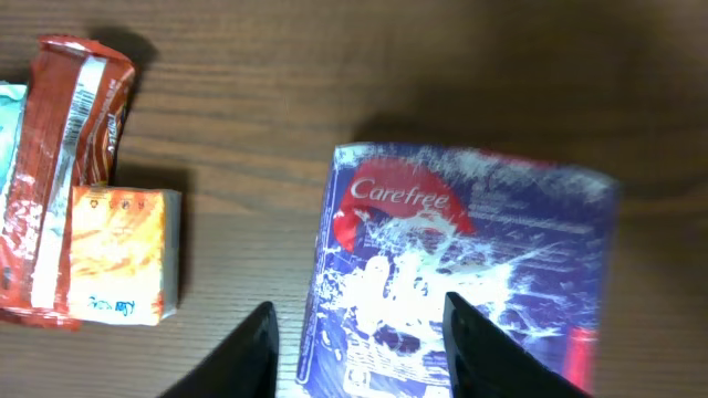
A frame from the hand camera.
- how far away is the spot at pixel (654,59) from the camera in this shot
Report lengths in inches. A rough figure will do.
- That's 8 in.
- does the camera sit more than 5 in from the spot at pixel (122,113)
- yes
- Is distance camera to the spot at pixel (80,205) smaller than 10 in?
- yes
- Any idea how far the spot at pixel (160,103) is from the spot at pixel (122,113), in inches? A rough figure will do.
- roughly 1 in
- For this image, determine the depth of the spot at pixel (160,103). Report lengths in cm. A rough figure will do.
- I'd say 22 cm.
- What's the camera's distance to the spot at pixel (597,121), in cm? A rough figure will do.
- The depth is 20 cm.
